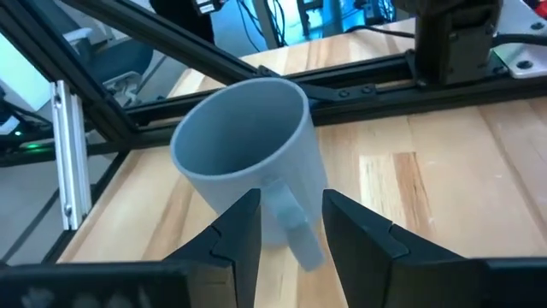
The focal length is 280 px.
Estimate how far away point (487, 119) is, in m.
0.22
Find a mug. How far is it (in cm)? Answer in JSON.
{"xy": [245, 146], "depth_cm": 20.8}
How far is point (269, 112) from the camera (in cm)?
19.2
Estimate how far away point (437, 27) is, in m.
0.20
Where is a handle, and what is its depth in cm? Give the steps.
Position in the image: (279, 202)
Endpoints: (284, 230), (306, 216)
Apparent size = √((306 − 284)² + (230 − 216)²) = 26 px
Real size ≈ 1.2 cm
Distance from the camera = focal length × real size / apparent size = 280 × 1.2 / 26 = 12.9 cm
